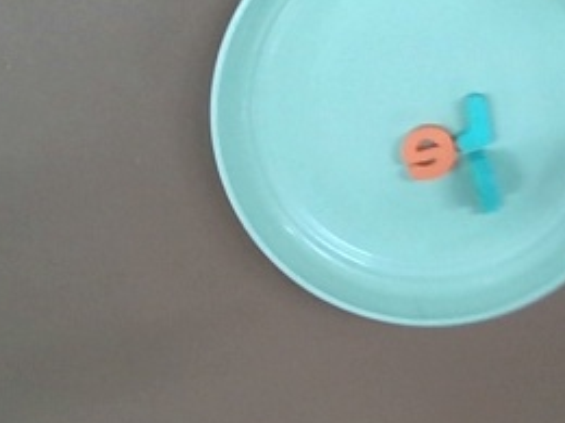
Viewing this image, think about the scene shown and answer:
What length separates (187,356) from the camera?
45.3cm

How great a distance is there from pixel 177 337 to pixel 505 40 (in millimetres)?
224

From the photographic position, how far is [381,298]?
40.7cm

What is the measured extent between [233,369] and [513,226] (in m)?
0.166

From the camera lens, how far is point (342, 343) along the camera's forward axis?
0.441 meters

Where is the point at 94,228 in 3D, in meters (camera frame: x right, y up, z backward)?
(-0.090, -0.008, -0.432)

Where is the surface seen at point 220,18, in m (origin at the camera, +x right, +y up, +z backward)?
(-0.027, 0.087, -0.388)

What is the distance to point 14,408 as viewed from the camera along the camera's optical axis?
0.475 metres

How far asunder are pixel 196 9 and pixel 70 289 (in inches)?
6.19

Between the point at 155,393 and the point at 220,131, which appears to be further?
the point at 155,393

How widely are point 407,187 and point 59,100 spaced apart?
0.166 metres

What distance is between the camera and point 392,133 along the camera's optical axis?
39.2 cm

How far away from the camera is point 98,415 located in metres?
0.472

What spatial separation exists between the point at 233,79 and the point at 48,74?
0.296 ft

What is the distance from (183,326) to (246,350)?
0.034m

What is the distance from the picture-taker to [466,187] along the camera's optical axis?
1.301ft

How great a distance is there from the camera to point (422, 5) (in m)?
0.370

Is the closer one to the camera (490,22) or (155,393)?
(490,22)

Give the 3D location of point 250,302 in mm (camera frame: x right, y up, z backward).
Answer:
(-15, -46, -437)

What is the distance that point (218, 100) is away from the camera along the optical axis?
1.224 ft
